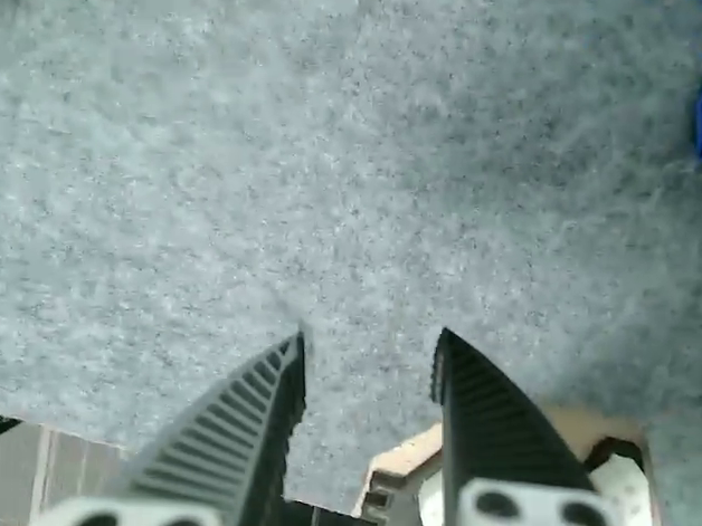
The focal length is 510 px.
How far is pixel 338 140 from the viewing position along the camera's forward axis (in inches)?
7.37

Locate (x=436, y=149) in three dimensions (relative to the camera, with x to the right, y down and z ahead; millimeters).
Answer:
(32, -43, 191)

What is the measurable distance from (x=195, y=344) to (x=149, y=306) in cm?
2.5

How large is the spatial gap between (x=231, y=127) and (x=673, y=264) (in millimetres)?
183

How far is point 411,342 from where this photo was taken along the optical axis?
0.702 ft

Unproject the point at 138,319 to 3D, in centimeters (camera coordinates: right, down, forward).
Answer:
(-8.9, 2.4, 21.0)

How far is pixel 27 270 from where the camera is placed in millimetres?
194

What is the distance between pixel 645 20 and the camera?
0.559 ft

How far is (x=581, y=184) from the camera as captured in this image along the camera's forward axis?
0.196 m

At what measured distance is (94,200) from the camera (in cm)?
18.8

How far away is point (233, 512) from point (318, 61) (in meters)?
0.146

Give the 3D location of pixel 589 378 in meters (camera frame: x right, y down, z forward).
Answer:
(0.103, 0.050, 0.223)

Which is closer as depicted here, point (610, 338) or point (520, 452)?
point (520, 452)

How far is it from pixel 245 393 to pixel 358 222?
10.6cm

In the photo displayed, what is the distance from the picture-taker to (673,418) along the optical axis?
0.226 metres

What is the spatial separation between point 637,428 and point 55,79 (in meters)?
0.270

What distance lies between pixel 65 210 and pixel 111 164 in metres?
0.025

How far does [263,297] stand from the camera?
0.687ft

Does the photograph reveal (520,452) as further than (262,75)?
No

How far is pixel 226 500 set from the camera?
0.255ft
